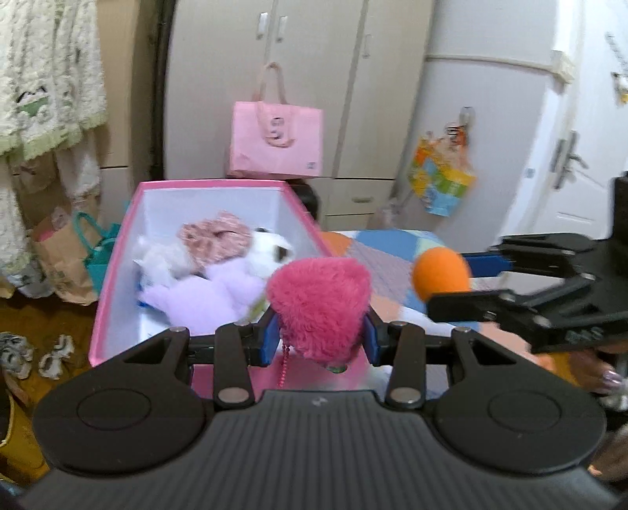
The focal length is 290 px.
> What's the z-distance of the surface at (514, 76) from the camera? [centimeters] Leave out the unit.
70
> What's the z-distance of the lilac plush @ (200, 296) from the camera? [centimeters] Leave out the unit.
27
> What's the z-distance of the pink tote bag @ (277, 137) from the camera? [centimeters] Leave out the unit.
96
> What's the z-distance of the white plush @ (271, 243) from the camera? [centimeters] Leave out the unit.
34
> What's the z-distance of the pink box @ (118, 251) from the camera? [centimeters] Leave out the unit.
22
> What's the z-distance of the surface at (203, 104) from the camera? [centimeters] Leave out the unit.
89
